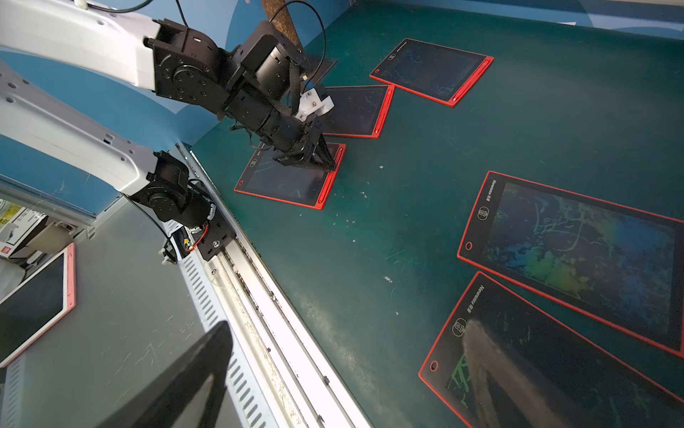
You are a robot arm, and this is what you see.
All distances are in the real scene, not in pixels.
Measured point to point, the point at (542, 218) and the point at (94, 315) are 80.9cm apart.
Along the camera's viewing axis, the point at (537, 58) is 45.9cm out.
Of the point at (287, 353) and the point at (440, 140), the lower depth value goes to the point at (287, 353).
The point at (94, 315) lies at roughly 47.9cm from the camera.
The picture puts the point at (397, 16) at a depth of 67.4cm.
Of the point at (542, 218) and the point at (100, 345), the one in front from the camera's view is the point at (542, 218).
